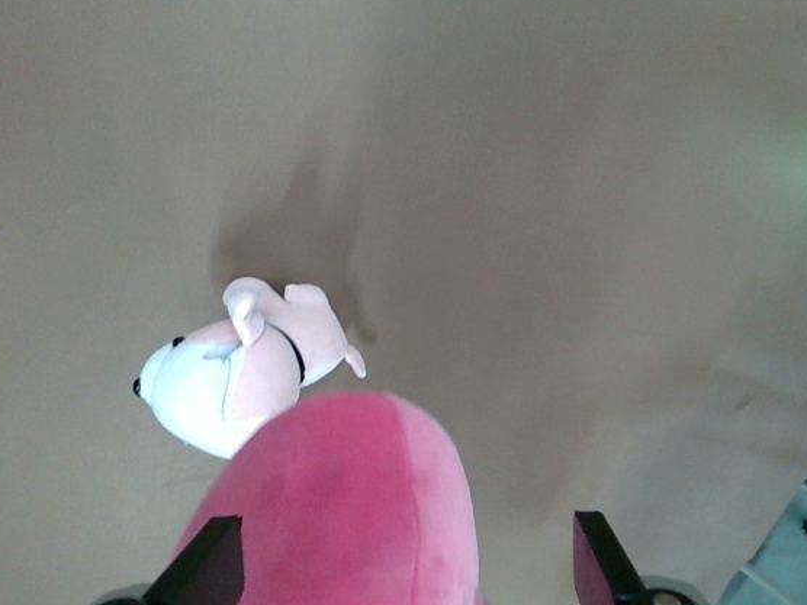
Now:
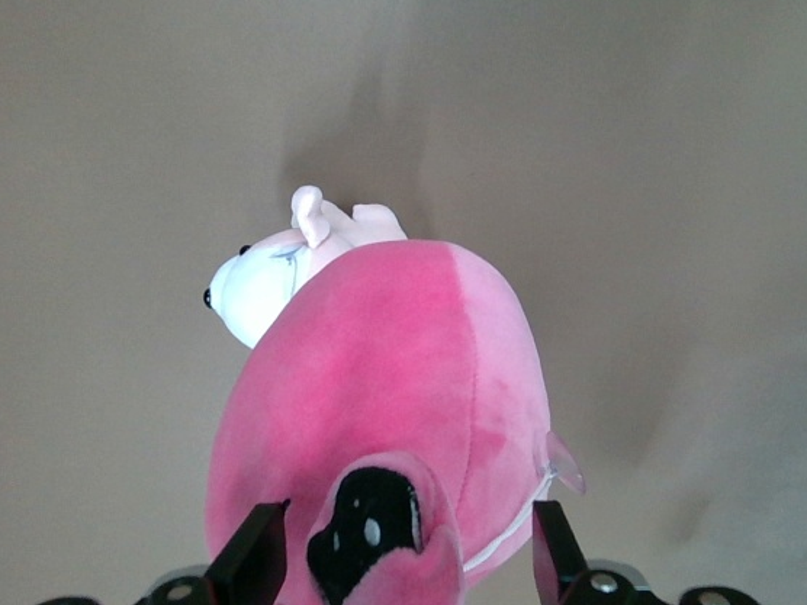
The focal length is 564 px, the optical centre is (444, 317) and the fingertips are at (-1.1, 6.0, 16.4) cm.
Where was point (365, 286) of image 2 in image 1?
[318, 458]
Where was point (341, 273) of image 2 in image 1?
[295, 438]
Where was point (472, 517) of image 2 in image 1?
out of view
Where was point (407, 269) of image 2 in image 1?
[359, 439]
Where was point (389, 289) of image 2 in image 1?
[342, 464]
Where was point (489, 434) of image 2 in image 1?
out of view
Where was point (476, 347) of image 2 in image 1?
[419, 528]
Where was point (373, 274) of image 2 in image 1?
[326, 444]
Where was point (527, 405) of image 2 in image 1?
[459, 571]
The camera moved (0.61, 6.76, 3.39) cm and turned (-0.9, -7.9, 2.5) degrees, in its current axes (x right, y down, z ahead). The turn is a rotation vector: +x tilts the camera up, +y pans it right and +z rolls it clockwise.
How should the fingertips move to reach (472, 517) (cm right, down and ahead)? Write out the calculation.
In image 1: out of view, so can't triangulate
Estimated depth ≈ 15.0 cm
Right of the camera = (x - centre x) * depth / focal length = (472 - 444) * 15.0 / 564 = 0.7 cm
Down from the camera = (y - centre y) * depth / focal length = (517 - 317) * 15.0 / 564 = 5.3 cm
Offset = (right, down, depth) - fingertips = (0.7, 5.3, 15.0) - (-1.1, 6.0, 16.4) = (1.8, -0.7, -1.4) cm
If I closed now, would that point be between the fingertips? yes
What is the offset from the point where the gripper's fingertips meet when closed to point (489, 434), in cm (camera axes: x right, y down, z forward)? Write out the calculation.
In image 1: out of view, so can't triangulate
Estimated depth ≈ 15.6 cm
Right of the camera = (x - centre x) * depth / focal length = (489 - 444) * 15.6 / 564 = 1.2 cm
Down from the camera = (y - centre y) * depth / focal length = (434 - 317) * 15.6 / 564 = 3.2 cm
Offset = (right, down, depth) - fingertips = (1.2, 3.2, 15.6) - (-1.1, 6.0, 16.4) = (2.3, -2.8, -0.8) cm
If I closed now, would that point be between the fingertips? no
